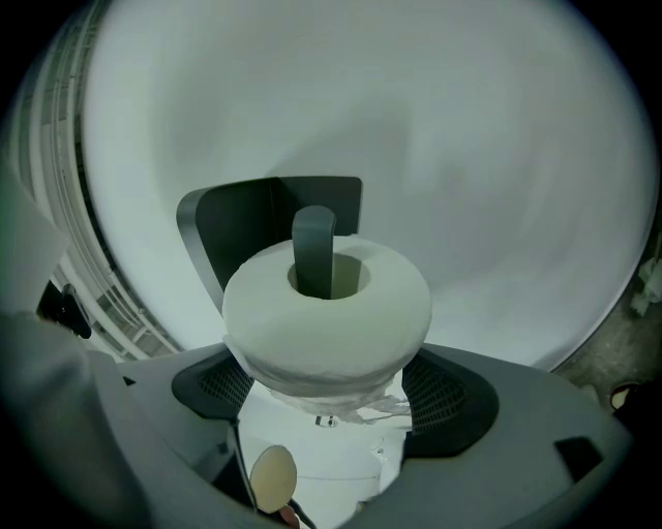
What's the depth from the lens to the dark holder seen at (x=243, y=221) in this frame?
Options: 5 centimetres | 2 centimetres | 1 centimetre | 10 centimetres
10 centimetres
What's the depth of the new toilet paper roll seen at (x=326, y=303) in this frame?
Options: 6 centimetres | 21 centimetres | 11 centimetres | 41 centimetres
6 centimetres
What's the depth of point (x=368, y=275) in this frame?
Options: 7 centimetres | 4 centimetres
7 centimetres
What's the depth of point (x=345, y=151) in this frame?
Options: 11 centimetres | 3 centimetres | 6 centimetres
11 centimetres
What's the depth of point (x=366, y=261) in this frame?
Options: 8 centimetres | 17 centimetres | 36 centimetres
8 centimetres
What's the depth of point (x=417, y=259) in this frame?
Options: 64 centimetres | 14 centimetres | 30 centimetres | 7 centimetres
14 centimetres
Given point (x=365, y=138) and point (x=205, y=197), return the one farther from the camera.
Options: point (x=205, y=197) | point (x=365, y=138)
point (x=365, y=138)
